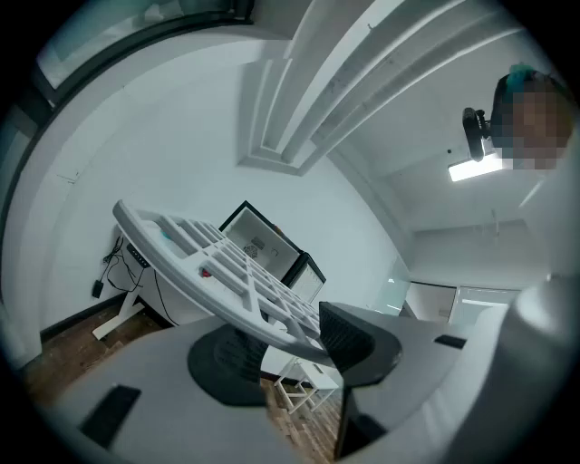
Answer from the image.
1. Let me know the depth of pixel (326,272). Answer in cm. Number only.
133
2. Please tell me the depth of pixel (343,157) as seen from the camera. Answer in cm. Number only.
177
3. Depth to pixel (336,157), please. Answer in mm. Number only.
1675
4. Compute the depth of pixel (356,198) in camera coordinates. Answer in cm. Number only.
169
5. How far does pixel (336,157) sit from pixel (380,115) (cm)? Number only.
82
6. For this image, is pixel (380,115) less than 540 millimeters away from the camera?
nope
